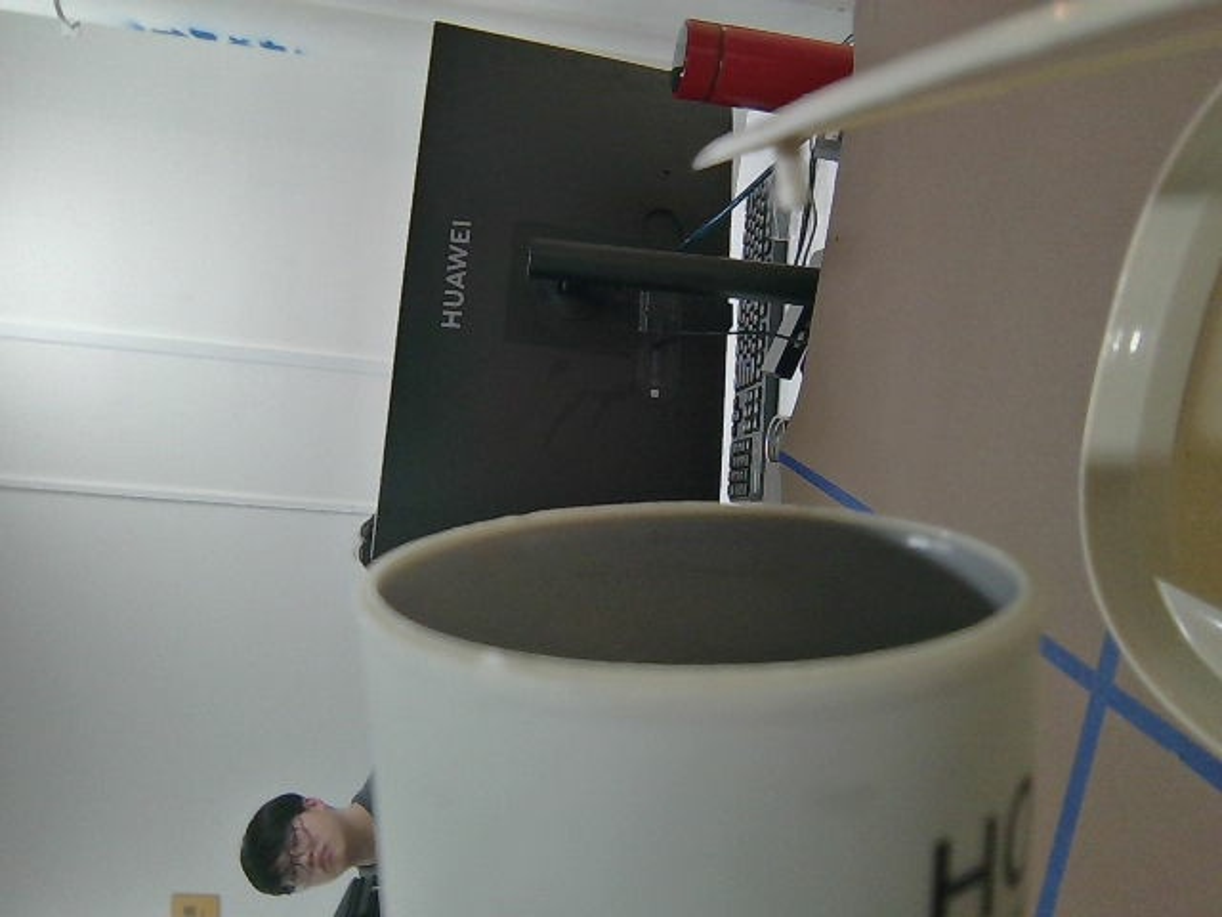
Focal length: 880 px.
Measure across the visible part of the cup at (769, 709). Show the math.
Physical span ≈ 8.4 cm
Opposite edges: (369, 709), (1032, 709)
Apparent span = 1032 - 369 = 663 px
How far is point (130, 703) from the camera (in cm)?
268.5
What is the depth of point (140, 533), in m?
2.598
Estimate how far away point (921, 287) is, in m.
0.551
